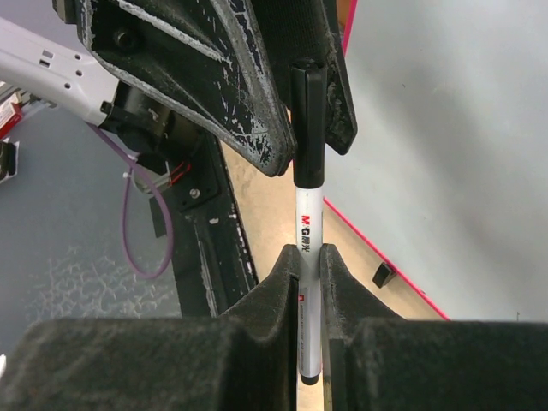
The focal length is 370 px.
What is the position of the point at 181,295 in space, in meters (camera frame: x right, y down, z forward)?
(-0.119, 0.118, 0.500)

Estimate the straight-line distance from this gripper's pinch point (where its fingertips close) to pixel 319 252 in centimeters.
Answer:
2.1

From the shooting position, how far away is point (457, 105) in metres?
0.235

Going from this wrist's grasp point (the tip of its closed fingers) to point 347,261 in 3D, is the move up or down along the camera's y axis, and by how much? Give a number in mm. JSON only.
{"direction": "down", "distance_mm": 47}

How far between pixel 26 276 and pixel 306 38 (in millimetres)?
703

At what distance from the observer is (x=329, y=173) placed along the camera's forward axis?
0.391 m

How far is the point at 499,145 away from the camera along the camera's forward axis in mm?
221

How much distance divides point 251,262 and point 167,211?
158mm

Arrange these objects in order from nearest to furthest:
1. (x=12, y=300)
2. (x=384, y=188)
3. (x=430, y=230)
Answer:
1. (x=430, y=230)
2. (x=384, y=188)
3. (x=12, y=300)

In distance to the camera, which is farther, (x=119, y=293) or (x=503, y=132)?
(x=119, y=293)

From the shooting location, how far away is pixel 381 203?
339mm

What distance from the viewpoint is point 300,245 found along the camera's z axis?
0.133m

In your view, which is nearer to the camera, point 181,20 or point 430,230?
point 181,20

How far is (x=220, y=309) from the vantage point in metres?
0.470

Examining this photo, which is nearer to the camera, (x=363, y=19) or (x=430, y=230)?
(x=363, y=19)

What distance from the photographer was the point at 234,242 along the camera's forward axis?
0.491 metres

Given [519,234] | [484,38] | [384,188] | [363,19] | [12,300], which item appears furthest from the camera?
[12,300]

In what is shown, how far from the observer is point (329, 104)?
0.128 meters

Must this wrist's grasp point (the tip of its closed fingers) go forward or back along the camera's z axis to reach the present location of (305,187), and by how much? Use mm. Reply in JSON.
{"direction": "back", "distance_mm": 23}

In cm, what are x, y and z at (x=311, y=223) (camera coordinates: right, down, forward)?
(1.3, 0.6, 13.0)

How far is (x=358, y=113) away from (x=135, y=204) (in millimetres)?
398

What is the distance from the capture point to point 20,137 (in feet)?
2.600

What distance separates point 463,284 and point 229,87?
27.0 centimetres

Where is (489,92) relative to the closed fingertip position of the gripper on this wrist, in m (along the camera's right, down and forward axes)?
(0.116, -0.087, 0.065)

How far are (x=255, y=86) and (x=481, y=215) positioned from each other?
0.217 meters

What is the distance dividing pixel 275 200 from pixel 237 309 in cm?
40.4

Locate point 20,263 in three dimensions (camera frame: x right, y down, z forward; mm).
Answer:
(-431, 99, 679)
